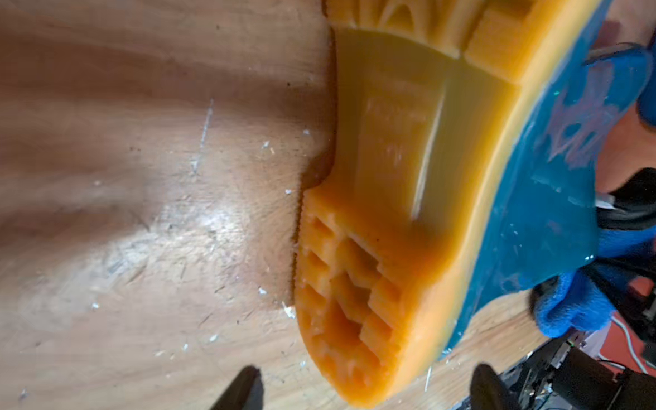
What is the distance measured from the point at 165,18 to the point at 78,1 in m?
0.019

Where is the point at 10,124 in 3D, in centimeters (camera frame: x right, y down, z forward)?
(-7.4, -1.8, 9.4)

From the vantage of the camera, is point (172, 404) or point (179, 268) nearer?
point (179, 268)

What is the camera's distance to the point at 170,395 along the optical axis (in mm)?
152

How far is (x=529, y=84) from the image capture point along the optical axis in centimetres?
7.8

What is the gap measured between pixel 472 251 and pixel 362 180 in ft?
0.138

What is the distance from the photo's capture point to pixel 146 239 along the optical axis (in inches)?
4.86

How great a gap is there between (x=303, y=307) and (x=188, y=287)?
0.045 metres

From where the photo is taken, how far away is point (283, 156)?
5.50 inches

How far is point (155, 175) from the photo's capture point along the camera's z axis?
4.62 inches

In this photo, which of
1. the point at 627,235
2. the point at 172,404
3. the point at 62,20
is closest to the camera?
the point at 62,20

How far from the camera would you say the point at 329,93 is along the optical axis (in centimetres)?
14.0

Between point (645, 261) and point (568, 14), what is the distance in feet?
1.190

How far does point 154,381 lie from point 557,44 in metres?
0.159

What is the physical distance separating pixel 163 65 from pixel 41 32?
26mm

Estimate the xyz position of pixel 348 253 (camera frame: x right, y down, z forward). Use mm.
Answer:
(8, 15, 132)

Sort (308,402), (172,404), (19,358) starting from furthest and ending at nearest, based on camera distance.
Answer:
(308,402)
(172,404)
(19,358)

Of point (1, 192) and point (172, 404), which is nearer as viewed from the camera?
point (1, 192)

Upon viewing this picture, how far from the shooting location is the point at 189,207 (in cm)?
12.7

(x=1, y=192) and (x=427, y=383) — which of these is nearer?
(x=1, y=192)

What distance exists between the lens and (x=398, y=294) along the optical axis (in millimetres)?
113

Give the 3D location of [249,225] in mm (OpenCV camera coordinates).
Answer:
(-28, 7, 143)

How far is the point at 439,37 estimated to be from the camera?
87 millimetres
